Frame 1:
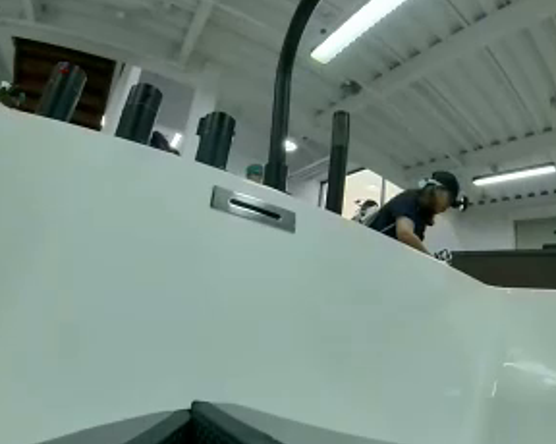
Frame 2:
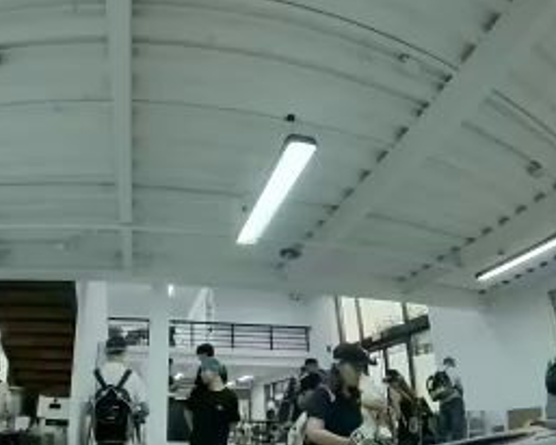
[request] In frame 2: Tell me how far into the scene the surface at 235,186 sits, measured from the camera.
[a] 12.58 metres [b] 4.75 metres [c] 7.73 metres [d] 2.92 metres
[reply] [d] 2.92 metres
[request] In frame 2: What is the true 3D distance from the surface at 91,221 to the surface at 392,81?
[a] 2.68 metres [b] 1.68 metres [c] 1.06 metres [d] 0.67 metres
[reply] [a] 2.68 metres
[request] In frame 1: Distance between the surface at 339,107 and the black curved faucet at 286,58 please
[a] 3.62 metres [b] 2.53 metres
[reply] [a] 3.62 metres
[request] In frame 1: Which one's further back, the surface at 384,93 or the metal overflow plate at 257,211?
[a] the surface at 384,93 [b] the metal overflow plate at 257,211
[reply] [a] the surface at 384,93
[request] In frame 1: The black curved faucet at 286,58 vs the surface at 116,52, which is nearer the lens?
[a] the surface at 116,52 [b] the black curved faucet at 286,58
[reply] [b] the black curved faucet at 286,58
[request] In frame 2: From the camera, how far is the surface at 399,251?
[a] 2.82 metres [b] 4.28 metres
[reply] [b] 4.28 metres
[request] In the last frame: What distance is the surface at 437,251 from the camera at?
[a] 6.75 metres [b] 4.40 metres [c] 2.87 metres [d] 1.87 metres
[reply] [b] 4.40 metres
